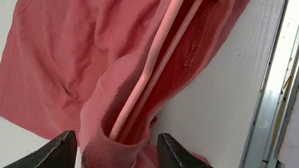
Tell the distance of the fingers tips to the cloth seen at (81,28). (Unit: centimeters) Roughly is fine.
My estimate: 30 centimeters.
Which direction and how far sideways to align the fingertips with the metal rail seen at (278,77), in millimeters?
Should be 206 millimeters right.
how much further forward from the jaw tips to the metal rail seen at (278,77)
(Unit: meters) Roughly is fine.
0.18 meters or so.
